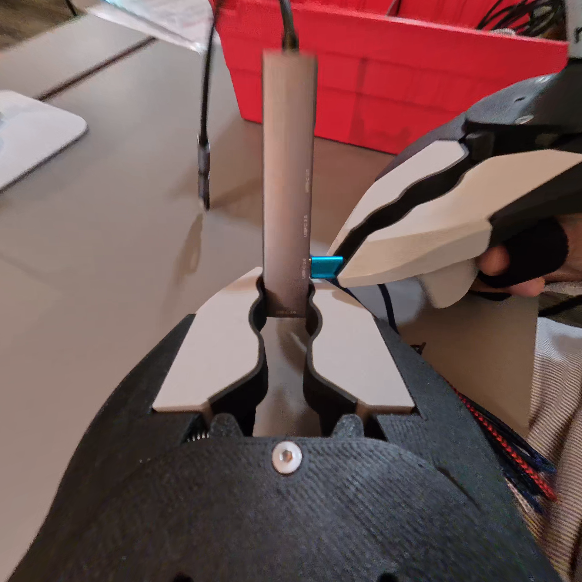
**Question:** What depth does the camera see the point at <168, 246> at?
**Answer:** Somewhere near 21.4 centimeters.

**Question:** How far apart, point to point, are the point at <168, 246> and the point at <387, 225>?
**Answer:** approx 18.1 centimeters

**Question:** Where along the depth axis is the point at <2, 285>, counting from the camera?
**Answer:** I'd estimate 19.4 centimeters.

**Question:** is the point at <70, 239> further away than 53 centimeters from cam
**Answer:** no

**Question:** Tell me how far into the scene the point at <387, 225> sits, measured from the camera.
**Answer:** Somewhere near 12.1 centimeters.

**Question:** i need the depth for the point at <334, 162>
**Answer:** About 26.4 centimeters.

